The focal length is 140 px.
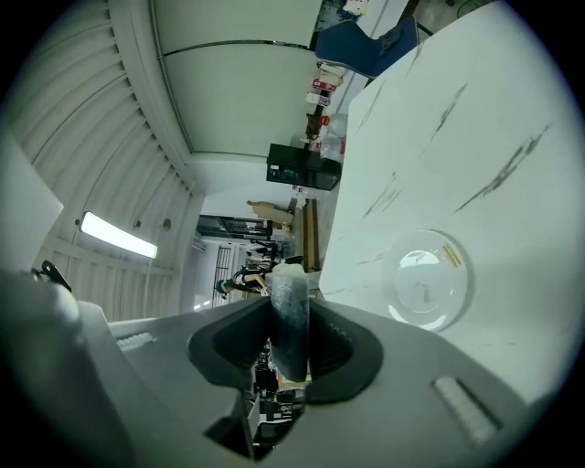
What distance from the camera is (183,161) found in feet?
7.134

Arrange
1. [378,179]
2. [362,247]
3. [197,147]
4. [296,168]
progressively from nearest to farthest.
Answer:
1. [378,179]
2. [362,247]
3. [296,168]
4. [197,147]

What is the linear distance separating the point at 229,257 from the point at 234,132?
16.444 feet

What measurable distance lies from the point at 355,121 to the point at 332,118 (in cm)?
129.2

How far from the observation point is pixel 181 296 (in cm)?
242.5

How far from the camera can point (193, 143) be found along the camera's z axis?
6.808 ft

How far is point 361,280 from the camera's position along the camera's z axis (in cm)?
30.6

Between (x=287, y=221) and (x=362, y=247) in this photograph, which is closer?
(x=362, y=247)

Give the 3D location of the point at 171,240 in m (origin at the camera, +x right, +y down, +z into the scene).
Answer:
(-2.499, 0.194, 2.434)

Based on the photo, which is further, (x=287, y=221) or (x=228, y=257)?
(x=228, y=257)

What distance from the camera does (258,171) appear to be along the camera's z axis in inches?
102.85

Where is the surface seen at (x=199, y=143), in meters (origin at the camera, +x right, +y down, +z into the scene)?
(-1.688, -1.685, 2.098)

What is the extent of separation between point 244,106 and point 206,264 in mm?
5879

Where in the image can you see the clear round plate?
(427, 279)

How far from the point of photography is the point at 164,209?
6.974 ft

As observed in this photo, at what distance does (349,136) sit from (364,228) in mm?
318

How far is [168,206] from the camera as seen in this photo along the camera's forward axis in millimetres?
2257

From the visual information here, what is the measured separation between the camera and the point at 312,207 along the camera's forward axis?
2979mm
